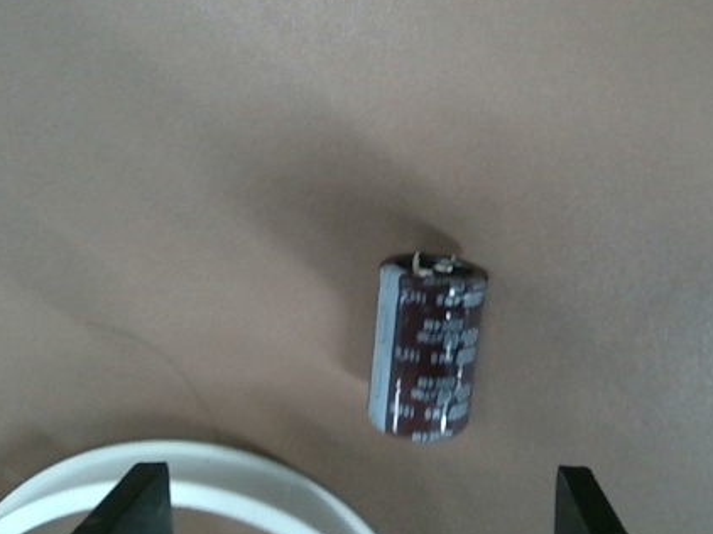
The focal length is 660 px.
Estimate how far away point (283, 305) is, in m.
0.200
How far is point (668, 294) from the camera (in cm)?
19.8
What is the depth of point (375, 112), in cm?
18.5
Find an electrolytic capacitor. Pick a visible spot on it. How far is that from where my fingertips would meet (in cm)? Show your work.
Where the fingertips would meet: pixel (363, 501), depth ~ 16.4 cm
Electrolytic capacitor: pixel (429, 345), depth ~ 17.4 cm
Ahead = object depth - fingertip depth = 17.4 - 16.4 = 1.0 cm
Right of the fingertips ~ 1.7 cm
Down from the fingertips ~ -3.8 cm
Total distance = sqrt(ahead**2 + right**2 + down**2) = sqrt(1.0**2 + 1.7**2 + (-3.8)**2) = 4.3 cm
